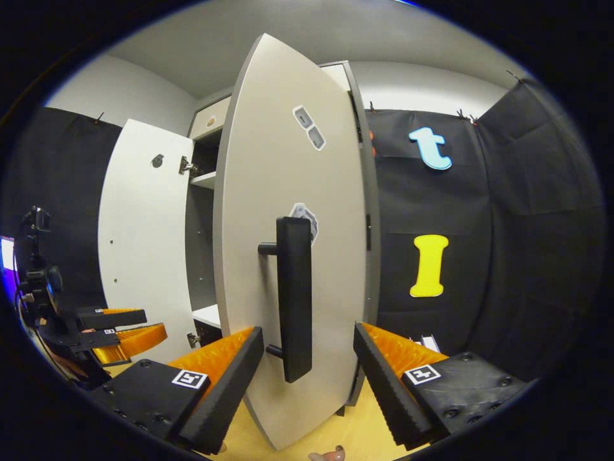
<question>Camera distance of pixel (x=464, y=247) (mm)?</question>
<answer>669 mm</answer>
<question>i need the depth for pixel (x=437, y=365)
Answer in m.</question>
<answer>0.060 m</answer>
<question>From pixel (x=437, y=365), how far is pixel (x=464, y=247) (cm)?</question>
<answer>85.3 cm</answer>
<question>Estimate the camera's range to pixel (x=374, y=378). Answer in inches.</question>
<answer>3.1 in</answer>
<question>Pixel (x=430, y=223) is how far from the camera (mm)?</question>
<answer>718 mm</answer>
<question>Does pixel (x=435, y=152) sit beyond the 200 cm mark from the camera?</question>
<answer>no</answer>
